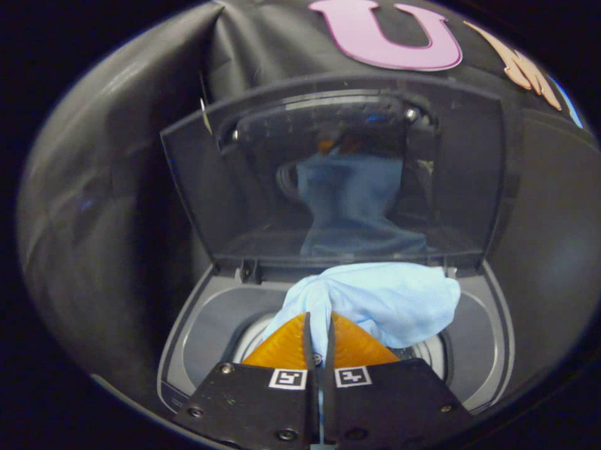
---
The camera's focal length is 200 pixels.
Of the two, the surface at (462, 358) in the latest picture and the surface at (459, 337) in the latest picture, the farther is the surface at (459, 337) in the latest picture.
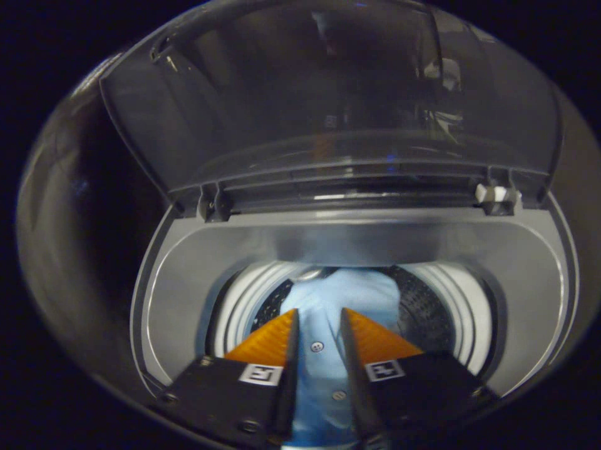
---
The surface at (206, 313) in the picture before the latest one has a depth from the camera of 9 inches.
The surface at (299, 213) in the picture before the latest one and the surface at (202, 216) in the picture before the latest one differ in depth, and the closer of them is the surface at (299, 213) in the picture before the latest one.
